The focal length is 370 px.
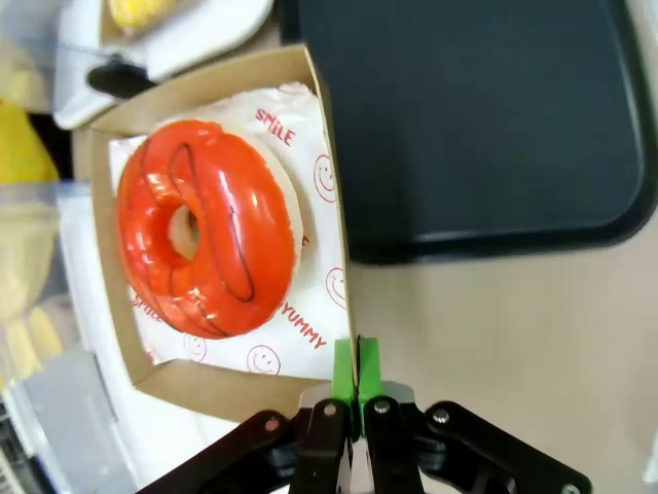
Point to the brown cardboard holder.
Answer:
(222,386)

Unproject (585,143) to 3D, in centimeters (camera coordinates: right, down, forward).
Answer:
(17.2, -8.5, 20.7)

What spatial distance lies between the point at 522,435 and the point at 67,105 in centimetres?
58.8

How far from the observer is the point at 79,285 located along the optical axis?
0.36 m

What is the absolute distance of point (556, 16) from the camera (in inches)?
7.55

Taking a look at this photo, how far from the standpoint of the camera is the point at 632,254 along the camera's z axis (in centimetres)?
20.9

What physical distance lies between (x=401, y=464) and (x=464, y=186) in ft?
0.67

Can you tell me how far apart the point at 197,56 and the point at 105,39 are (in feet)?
0.44

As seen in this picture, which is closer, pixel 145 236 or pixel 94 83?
pixel 145 236

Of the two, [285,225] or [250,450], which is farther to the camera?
[285,225]

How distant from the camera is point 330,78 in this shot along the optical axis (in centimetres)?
25.3

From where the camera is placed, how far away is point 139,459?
1.326 feet

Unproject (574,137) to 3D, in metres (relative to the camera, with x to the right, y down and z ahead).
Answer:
(0.163, -0.089, 0.209)

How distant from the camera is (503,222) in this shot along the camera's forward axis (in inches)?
9.28

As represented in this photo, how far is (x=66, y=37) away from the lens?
0.33 meters

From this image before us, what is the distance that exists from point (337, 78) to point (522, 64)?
135 millimetres

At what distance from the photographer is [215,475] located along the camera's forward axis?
0.08 m

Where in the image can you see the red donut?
[206, 243]

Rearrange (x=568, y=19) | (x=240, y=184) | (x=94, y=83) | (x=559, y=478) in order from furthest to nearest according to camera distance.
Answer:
(x=94, y=83)
(x=568, y=19)
(x=240, y=184)
(x=559, y=478)
